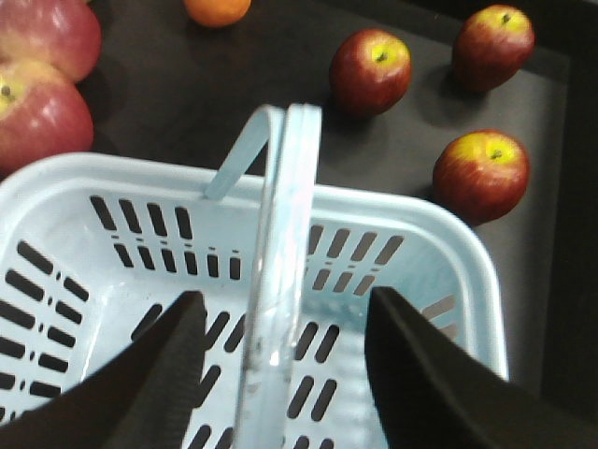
Query: Tell me the along-axis distance from the gripper's tips to the basket.
Result: 188 millimetres
Query: Which side would I find the basket on relative to my fingers, left or right?
Result: Left
Query: how far left right up down to get on the apple at <370, 65>
Result: Right: 80 millimetres, then up: 37 millimetres
Query: What's the approach-axis offset to the apple at <370, 65> from the fingertips?
Result: 332 millimetres
